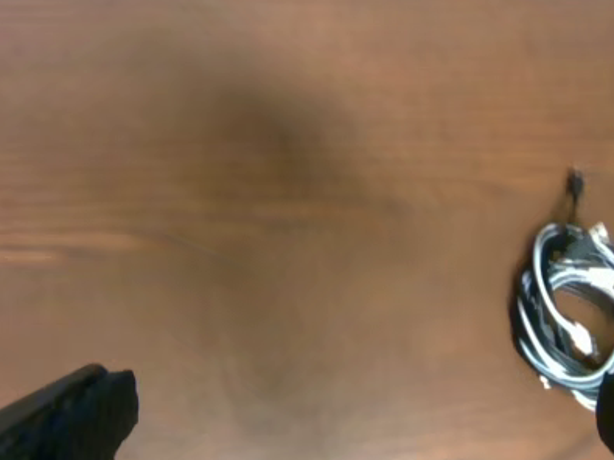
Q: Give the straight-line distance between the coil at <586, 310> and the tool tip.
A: 331 mm
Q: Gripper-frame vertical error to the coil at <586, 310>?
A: down by 159 mm
